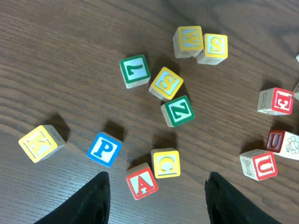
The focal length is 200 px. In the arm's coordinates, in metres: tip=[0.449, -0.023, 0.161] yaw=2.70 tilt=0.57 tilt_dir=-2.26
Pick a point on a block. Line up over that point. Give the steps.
Block: at (142, 182)
Going straight down, the gripper lands at: (134, 150)
Gap right in the image ≈ 0.007 m
Gap up in the image ≈ -0.033 m
Image right, in the arm's axes = (cos(yaw), sin(yaw)) = (cos(2.70), sin(2.70)) = (-0.904, 0.427)
Image up, in the arm's axes = (-sin(yaw), cos(yaw)) = (-0.427, -0.904)
Move = gap right * image right + gap up * image up = 0.007 * (-0.904, 0.427) + (-0.033) * (-0.427, -0.904) = (0.008, 0.033) m
Goal = tip + move = (0.449, -0.023) + (0.008, 0.033) = (0.457, 0.010) m
Distance to move = sqrt(0.008^2 + 0.033^2) = 0.034 m
Lined up already (within 0.02 m)? 0.034 >= 0.02, so no
